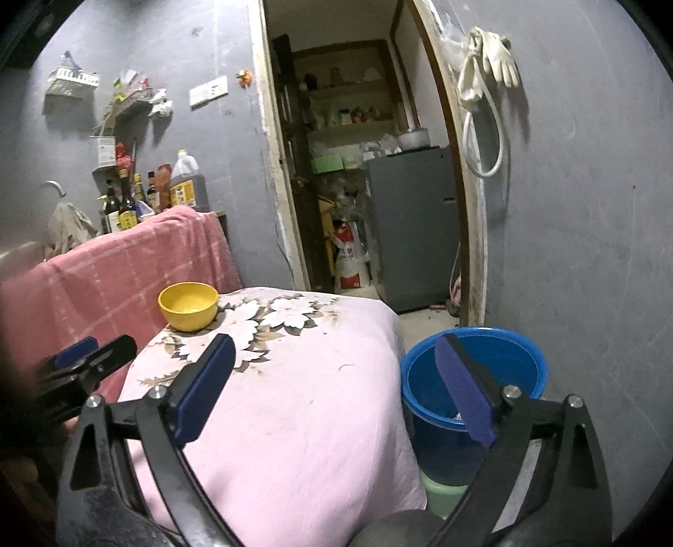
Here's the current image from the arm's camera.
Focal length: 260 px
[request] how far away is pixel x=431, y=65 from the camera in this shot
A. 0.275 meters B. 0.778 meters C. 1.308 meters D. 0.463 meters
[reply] B
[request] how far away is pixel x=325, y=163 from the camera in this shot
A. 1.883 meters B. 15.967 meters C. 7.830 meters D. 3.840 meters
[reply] A
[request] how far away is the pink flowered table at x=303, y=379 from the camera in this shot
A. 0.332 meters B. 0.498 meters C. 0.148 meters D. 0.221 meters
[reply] A
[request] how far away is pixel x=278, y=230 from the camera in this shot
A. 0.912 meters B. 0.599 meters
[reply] A
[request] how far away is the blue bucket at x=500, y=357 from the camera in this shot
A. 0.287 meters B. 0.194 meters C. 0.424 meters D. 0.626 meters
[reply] C
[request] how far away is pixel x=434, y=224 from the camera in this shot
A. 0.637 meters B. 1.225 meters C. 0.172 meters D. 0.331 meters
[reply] B
